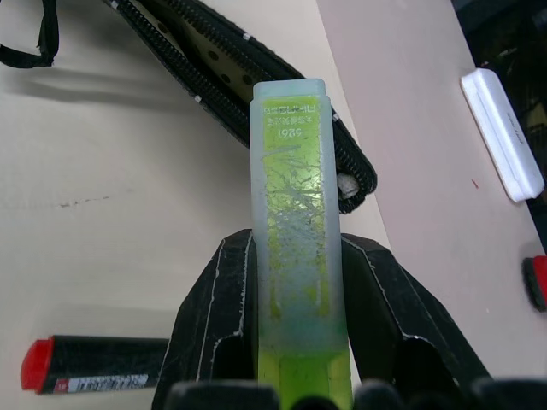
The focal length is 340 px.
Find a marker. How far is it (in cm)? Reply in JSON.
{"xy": [60, 363], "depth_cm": 11.2}
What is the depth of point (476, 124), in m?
0.464
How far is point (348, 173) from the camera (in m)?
0.118
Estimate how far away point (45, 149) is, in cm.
14.3
